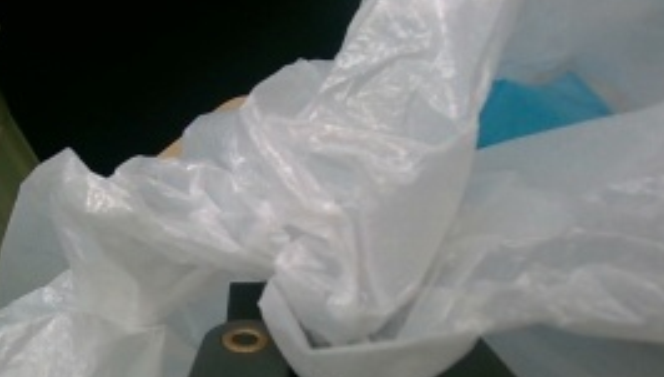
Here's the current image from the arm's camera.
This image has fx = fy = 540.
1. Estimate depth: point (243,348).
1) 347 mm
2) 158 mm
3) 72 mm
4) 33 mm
3)
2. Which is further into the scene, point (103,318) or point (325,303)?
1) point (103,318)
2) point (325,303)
1)
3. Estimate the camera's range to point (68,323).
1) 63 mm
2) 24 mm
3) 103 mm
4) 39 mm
3)
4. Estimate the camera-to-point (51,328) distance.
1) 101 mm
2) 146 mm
1)
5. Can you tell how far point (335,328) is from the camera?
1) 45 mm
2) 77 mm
2)
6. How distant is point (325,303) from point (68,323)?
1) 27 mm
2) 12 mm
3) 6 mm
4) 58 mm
4)
